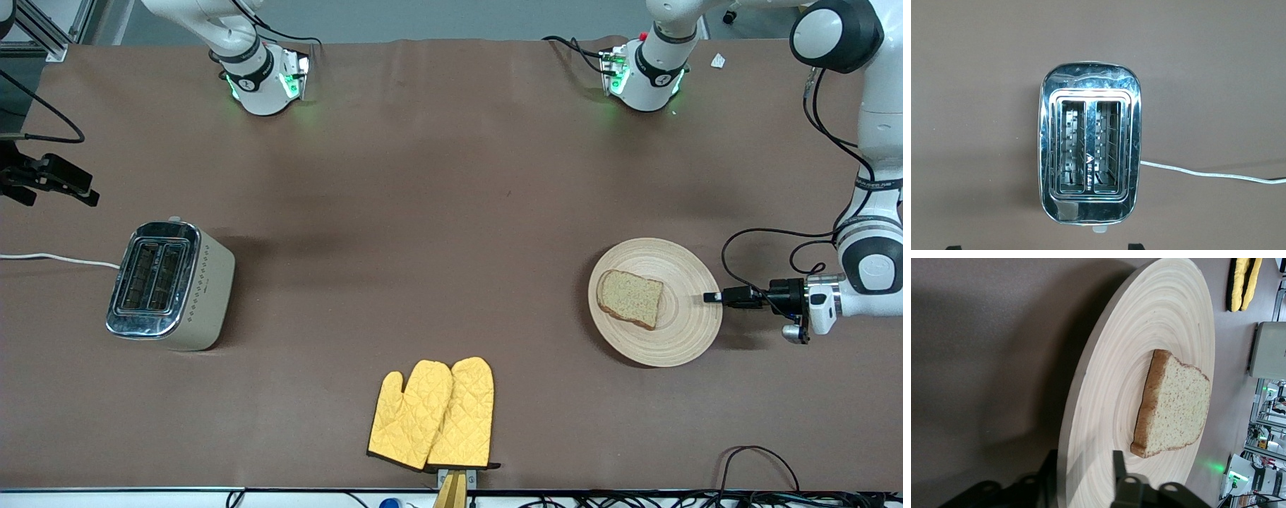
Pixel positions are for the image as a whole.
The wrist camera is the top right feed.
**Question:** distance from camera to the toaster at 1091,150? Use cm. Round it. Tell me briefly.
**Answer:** The z-distance from the camera to the toaster at 1091,150 is 42 centimetres.

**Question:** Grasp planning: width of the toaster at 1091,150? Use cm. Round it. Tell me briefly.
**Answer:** The real-world width of the toaster at 1091,150 is close to 15 centimetres.

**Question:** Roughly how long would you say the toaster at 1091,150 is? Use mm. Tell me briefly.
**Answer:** End to end, the toaster at 1091,150 spans about 246 millimetres.

